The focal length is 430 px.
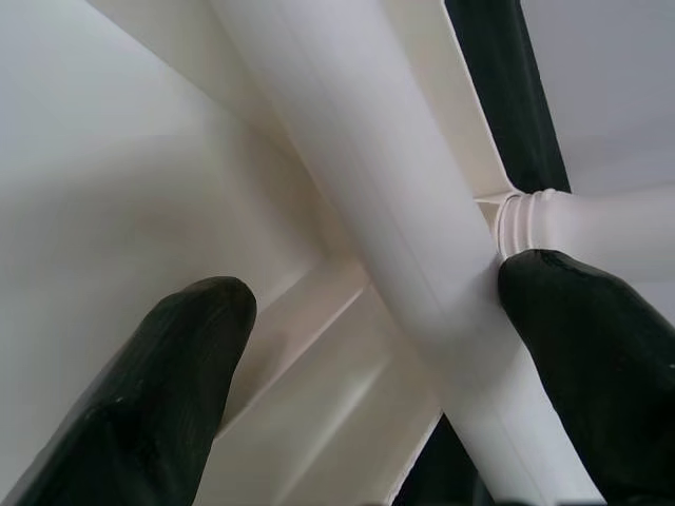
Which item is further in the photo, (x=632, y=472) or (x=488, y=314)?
(x=488, y=314)

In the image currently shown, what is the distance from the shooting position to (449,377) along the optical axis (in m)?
0.094

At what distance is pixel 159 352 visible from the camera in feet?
0.212

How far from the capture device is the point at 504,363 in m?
0.095

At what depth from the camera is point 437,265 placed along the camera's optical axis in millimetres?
88

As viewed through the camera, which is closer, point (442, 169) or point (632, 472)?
point (632, 472)

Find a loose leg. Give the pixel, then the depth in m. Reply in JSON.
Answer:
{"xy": [381, 200], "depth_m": 0.084}

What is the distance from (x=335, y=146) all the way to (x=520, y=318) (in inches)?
1.98

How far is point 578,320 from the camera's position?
70 millimetres

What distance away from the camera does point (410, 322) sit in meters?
0.093

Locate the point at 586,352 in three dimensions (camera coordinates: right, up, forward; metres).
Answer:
(0.040, -0.017, 0.068)

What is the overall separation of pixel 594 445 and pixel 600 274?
0.092ft

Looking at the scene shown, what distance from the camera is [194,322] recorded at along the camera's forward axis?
7.3 centimetres

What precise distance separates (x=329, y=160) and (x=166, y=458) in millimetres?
57

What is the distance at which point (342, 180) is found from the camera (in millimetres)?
84

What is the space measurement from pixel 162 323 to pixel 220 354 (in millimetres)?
14

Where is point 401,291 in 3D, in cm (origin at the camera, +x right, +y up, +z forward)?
(1.3, -0.9, 9.1)
